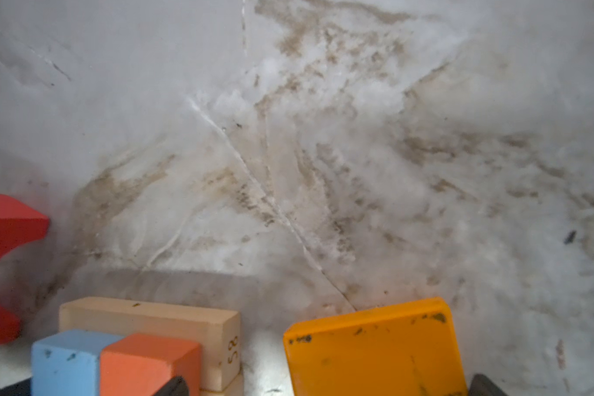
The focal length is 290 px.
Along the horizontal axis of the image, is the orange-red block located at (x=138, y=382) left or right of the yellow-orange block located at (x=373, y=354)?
Left.

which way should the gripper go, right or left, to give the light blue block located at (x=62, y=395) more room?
Right.

